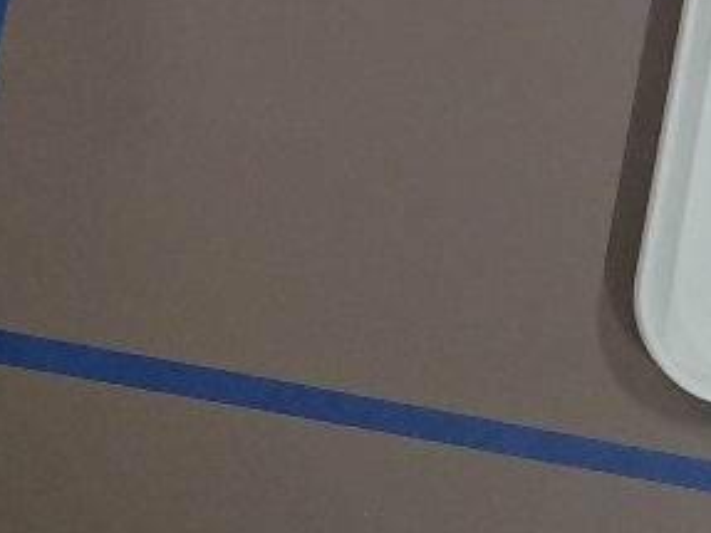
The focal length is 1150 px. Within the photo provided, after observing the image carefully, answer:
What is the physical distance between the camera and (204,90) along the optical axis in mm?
360

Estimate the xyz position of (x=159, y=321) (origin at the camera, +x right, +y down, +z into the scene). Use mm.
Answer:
(-60, 17, 357)

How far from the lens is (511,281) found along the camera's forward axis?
368 mm

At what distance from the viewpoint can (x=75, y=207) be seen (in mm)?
355

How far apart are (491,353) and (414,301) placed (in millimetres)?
30

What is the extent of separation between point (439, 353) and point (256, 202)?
0.075 meters

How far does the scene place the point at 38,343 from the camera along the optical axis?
353mm

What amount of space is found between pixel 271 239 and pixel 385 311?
0.042m

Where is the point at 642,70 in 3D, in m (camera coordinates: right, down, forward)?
(0.095, -0.065, 0.375)

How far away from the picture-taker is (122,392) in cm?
35.5

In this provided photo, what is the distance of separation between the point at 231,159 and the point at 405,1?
75 millimetres

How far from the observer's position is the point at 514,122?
0.370 meters

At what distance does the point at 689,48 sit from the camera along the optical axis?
1.226 ft

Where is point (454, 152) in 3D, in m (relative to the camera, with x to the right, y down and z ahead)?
(0.032, -0.037, 0.368)

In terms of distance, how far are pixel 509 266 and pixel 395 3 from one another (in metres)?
0.092

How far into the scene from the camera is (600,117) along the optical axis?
1.224 feet

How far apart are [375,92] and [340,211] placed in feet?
0.130

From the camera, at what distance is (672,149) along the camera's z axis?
0.370 metres
